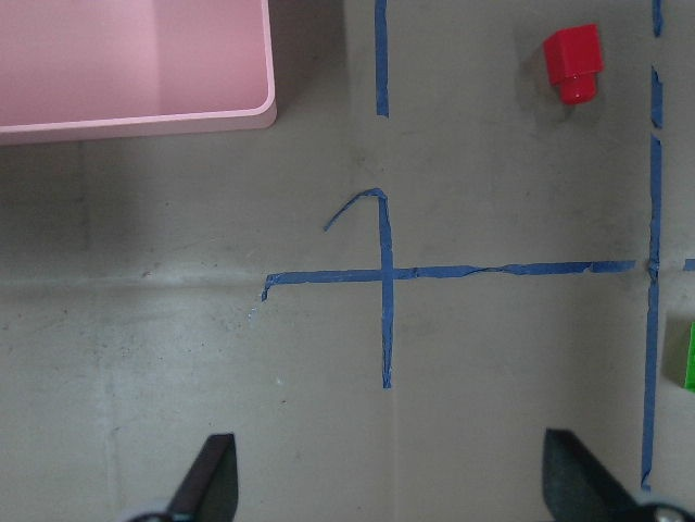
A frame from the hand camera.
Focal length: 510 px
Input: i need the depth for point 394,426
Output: 45.5cm
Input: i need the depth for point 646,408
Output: 46.2cm
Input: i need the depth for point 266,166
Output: 42.8cm
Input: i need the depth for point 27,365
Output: 43.8cm
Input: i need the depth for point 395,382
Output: 45.1cm
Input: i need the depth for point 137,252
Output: 43.2cm
